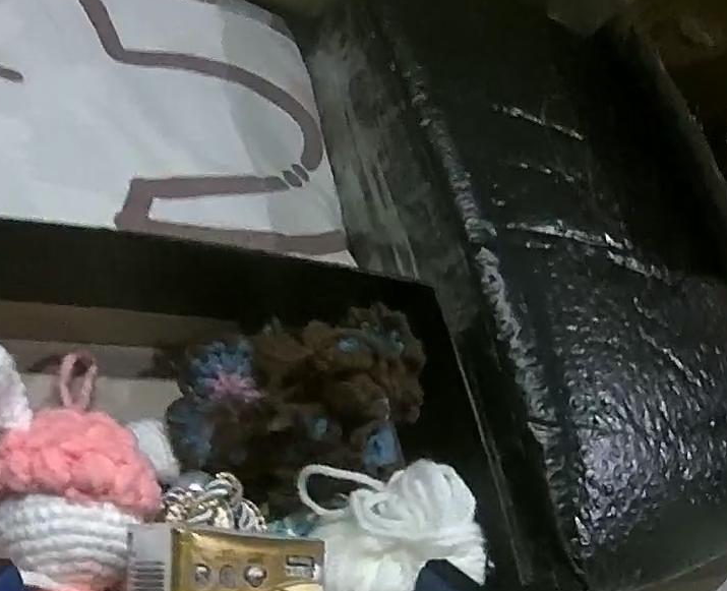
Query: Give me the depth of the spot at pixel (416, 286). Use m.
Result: Estimated at 0.306 metres.
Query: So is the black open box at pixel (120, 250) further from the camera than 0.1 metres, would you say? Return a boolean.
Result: true
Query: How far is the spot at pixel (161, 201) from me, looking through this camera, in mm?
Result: Roughly 334 millimetres from the viewpoint.
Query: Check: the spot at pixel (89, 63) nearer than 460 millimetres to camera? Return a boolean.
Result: true
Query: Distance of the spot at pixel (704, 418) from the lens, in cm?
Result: Approximately 38.9 centimetres.
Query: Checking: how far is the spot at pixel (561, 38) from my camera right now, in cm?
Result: Approximately 50.4 centimetres.
